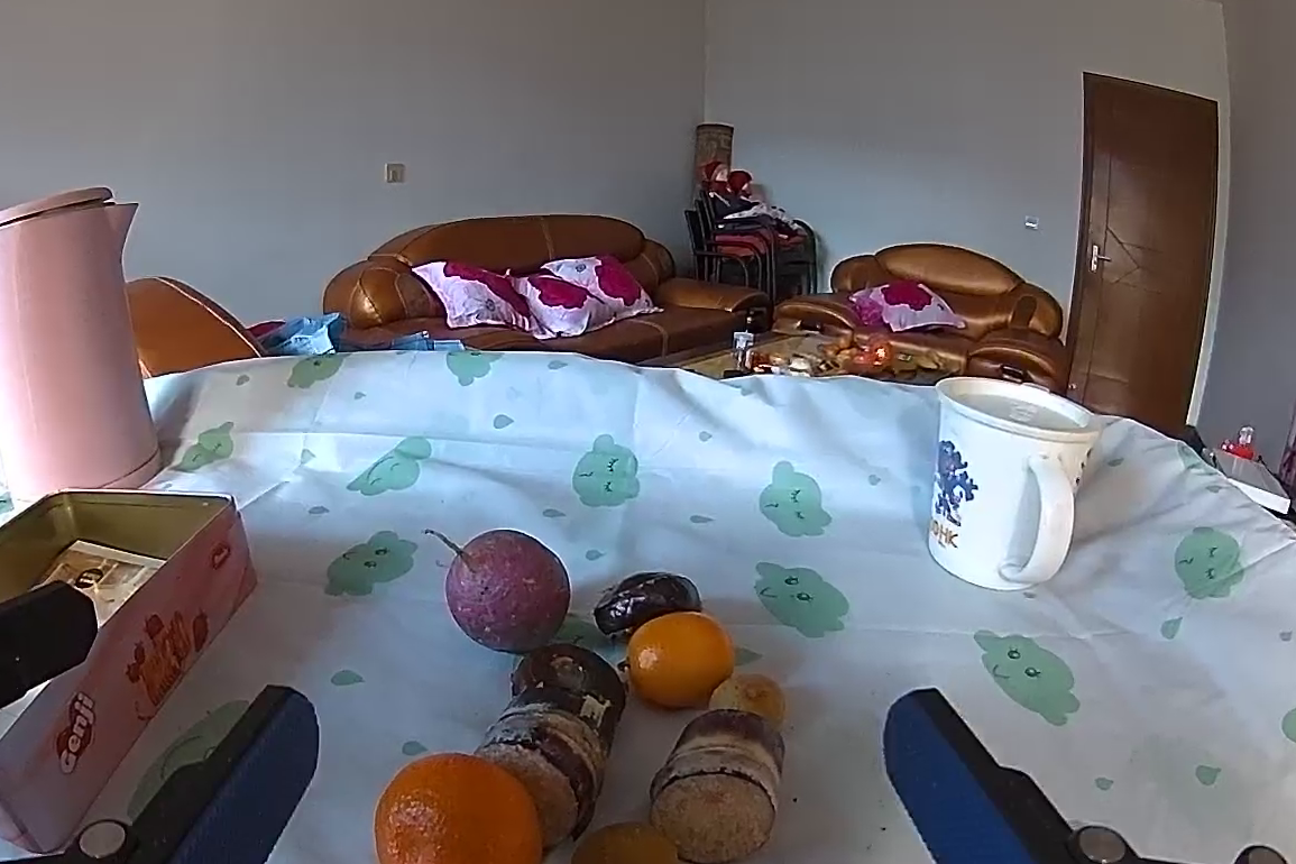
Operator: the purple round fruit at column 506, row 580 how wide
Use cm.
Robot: Around 5.1 cm across.
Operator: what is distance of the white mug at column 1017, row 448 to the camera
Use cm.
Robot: That's 29.2 cm.
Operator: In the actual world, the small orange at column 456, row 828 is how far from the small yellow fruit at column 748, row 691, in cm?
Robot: 11.5 cm
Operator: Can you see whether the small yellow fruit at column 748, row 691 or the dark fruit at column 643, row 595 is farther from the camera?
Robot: I think the dark fruit.
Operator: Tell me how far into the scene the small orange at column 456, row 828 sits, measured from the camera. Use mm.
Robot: Looks like 158 mm.
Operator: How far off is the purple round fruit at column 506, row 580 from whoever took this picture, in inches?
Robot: It's about 10.4 in away.
